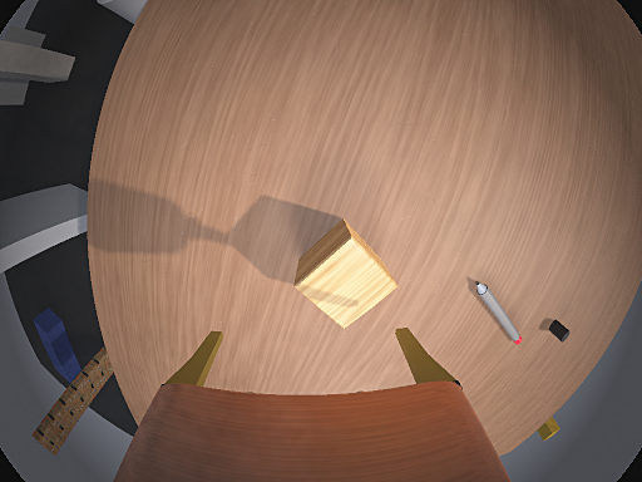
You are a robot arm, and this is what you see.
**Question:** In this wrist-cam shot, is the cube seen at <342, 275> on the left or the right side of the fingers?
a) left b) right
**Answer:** b

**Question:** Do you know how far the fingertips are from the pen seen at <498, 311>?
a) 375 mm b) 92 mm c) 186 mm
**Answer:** c

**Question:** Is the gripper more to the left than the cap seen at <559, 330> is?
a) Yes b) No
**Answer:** a

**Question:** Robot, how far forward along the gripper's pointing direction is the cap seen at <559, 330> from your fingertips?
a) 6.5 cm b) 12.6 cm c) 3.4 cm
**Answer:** c

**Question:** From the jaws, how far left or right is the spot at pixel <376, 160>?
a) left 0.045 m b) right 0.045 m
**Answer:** b

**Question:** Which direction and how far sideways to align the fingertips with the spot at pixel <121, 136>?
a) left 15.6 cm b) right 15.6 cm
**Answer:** a

